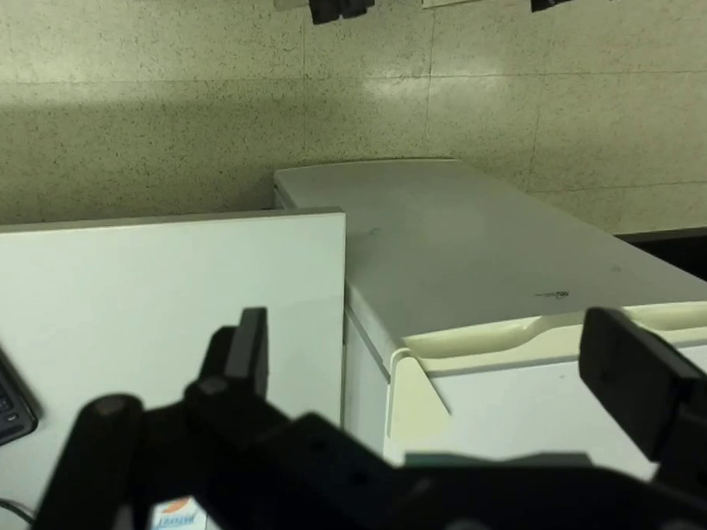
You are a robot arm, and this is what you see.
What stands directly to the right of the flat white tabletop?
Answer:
A small fridge-like appliance stands directly to the right of the tabletop.
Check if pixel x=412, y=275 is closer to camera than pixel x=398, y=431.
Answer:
Nope
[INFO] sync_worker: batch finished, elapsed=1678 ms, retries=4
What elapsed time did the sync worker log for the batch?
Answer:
The sync worker logged an elapsed time of 1678 ms.
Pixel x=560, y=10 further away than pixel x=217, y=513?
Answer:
Yep
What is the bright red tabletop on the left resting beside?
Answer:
The tabletop on the left is white, not red.
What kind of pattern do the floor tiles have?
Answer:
The floor tiles are covered in small dark speckles.
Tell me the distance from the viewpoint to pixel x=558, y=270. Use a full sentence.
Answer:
From where the picture was taken, pixel x=558, y=270 is about 0.829 metres away.
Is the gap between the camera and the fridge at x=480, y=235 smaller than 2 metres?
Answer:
Yep
